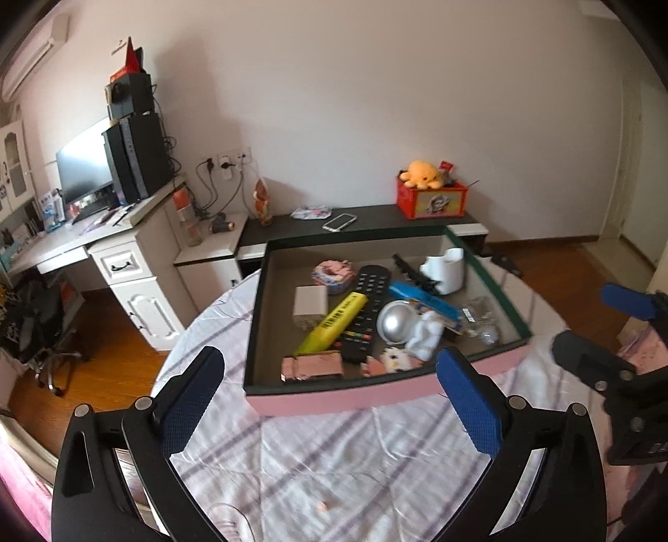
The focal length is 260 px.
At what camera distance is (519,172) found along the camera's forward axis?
4.111 feet

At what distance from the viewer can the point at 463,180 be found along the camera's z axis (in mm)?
1282

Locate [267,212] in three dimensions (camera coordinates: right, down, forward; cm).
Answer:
(-28.8, -30.1, 119.7)

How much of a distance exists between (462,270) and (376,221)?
0.89m

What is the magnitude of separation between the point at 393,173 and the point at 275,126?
0.64m

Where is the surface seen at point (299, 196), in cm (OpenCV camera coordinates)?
(-14.5, -39.4, 126.6)

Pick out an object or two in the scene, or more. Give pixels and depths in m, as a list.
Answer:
- tray [375, 395]: 0.202 m
- remote [365, 308]: 0.296 m

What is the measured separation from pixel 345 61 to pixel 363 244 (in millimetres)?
1057

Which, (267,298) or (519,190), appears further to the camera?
(519,190)

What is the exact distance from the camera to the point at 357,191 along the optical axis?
1282mm

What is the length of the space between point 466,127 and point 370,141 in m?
0.58

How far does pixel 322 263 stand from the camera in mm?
359

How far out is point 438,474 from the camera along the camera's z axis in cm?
15.3

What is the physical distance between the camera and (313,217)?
4.023ft

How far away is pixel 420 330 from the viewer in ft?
0.75

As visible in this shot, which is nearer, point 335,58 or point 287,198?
point 335,58

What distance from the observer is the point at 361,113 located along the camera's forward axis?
104.2 centimetres

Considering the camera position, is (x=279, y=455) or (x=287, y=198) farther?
(x=287, y=198)
